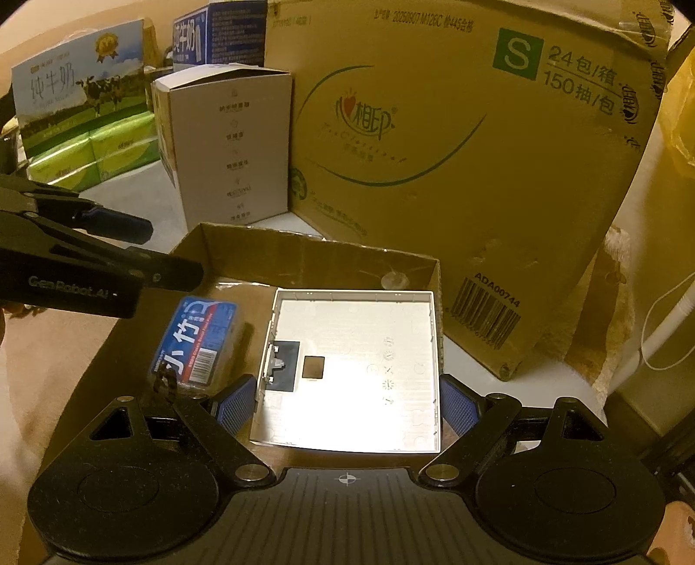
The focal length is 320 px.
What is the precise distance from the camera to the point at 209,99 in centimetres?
24.4

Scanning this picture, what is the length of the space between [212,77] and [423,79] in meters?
0.19

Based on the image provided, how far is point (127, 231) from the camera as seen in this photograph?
0.18 metres

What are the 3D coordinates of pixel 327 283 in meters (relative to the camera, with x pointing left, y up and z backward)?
(0.016, 0.015, -0.287)

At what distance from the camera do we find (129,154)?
0.45m

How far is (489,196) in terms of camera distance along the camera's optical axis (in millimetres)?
193

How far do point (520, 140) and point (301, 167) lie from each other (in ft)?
0.81

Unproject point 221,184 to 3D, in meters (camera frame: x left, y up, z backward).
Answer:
(0.134, 0.126, -0.316)

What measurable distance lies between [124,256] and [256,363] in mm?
150

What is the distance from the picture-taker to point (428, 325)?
5.90 inches

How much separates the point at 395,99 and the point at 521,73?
4.00 inches

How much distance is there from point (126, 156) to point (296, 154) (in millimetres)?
372

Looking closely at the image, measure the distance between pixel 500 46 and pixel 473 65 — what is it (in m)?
0.02

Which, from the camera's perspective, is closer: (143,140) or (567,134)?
(567,134)

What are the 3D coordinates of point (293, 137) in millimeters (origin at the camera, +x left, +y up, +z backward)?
(58, 182, -328)

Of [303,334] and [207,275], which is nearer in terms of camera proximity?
[303,334]

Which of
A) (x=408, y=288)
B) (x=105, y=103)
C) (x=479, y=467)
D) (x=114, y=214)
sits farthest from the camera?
(x=105, y=103)

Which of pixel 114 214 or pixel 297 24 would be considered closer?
pixel 114 214

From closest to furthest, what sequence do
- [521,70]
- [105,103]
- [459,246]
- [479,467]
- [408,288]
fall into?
[479,467] → [521,70] → [459,246] → [408,288] → [105,103]

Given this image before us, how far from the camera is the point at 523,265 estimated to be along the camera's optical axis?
19.5 centimetres

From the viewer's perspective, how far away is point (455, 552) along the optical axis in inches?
1.43

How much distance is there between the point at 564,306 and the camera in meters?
0.33

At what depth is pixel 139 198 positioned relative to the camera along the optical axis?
1.325ft
